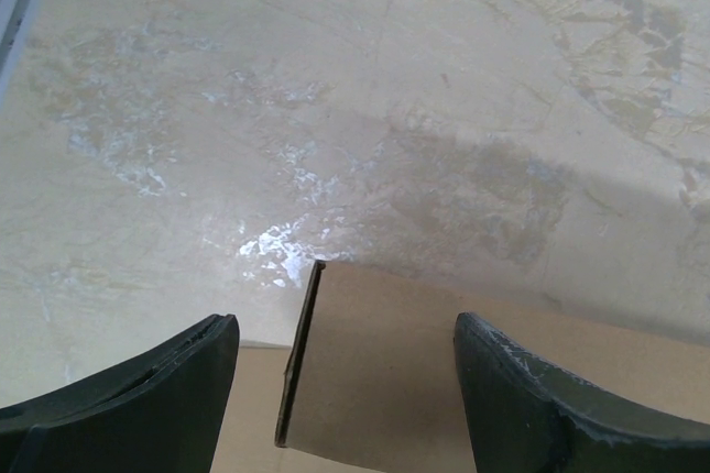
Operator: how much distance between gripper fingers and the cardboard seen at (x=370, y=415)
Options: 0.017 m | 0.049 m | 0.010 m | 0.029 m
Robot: 0.029 m
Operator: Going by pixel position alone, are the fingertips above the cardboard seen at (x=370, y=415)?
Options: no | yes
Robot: yes
